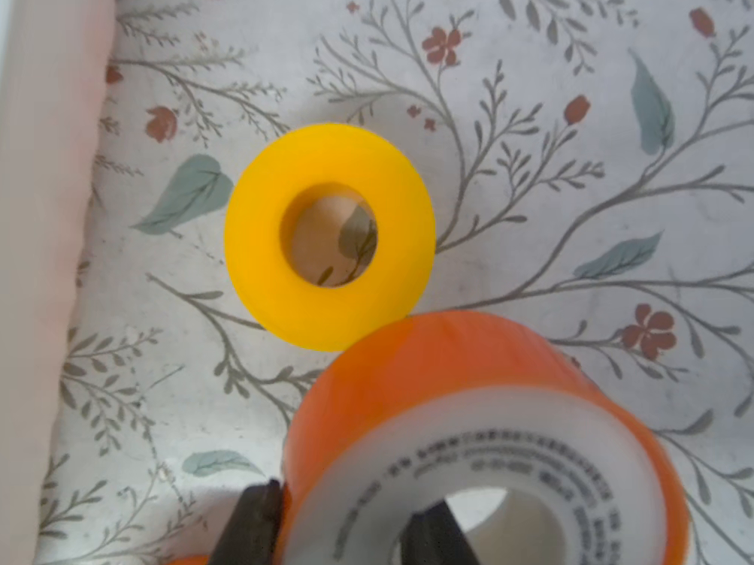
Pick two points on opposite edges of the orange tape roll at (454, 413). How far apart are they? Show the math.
True size ≈ 6.9 cm
Edges: (286, 501), (685, 501)
Size in the image = 685 - 286 = 399 px
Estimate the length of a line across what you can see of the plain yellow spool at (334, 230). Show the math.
True size ≈ 5.8 cm
Edges: (233, 284), (423, 184)
Size in the image = √((423 - 233)² + (284 - 184)²) = 215 px
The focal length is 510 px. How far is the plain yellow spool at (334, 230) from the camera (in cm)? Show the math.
Depth = focal length × true size / size in the image = 510 × 5.8 / 215 = 13.8 cm
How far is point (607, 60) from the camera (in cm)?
16.8
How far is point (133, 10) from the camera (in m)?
0.176
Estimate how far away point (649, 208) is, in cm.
16.2
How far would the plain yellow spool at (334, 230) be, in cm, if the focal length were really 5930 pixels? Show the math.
Depth = focal length × true size / size in the image = 5930 × 5.8 / 215 = 160.0 cm
